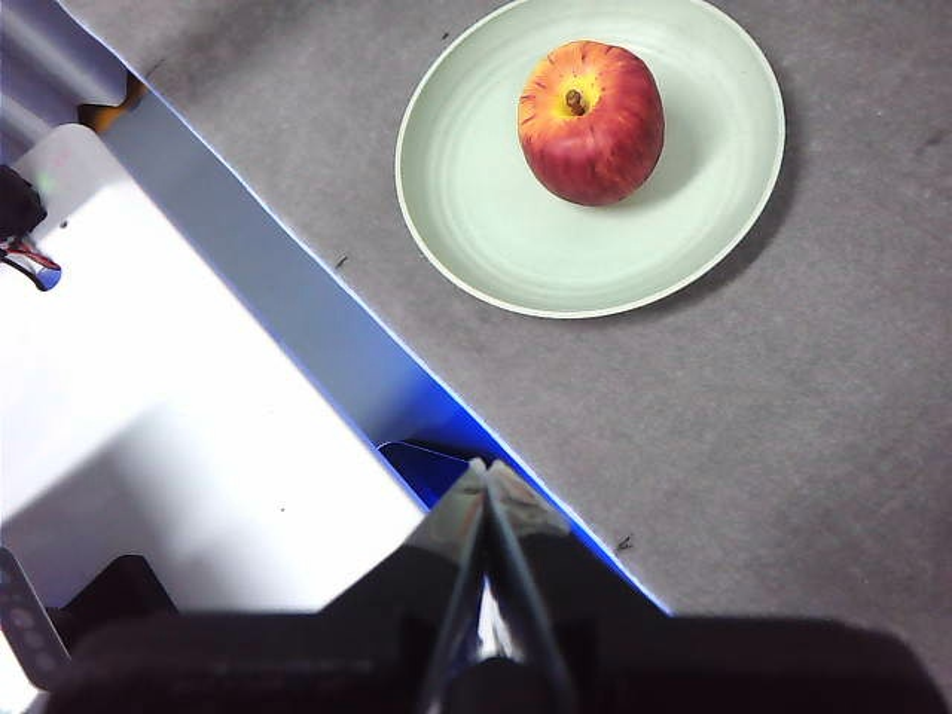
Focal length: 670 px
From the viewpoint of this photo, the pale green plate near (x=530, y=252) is 36.3 centimetres away.
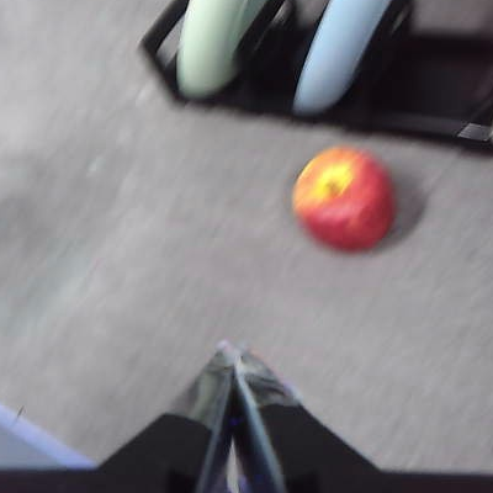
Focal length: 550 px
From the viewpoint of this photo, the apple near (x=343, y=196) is 37.6 centimetres away.
